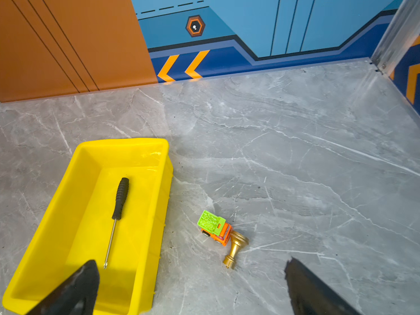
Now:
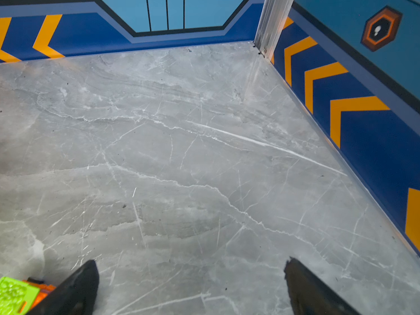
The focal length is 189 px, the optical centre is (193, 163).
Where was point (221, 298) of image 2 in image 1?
[332, 259]
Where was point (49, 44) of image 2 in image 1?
[195, 69]
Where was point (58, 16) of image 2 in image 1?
[207, 51]
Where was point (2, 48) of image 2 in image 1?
[167, 73]
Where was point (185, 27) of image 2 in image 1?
[301, 50]
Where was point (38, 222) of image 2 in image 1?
[207, 187]
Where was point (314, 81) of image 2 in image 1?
out of view
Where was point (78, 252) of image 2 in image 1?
[233, 208]
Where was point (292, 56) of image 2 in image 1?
[419, 74]
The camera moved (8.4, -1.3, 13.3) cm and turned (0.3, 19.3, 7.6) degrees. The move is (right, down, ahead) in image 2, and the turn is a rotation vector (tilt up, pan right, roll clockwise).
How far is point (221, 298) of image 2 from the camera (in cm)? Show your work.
In image 1: (332, 259)
Lens distortion: small, but non-square pixels can throw off triangulation
Depth ≈ 17.6 cm
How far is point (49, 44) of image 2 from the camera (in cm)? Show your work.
In image 1: (195, 69)
Lens distortion: small, but non-square pixels can throw off triangulation
Depth ≈ 37.8 cm
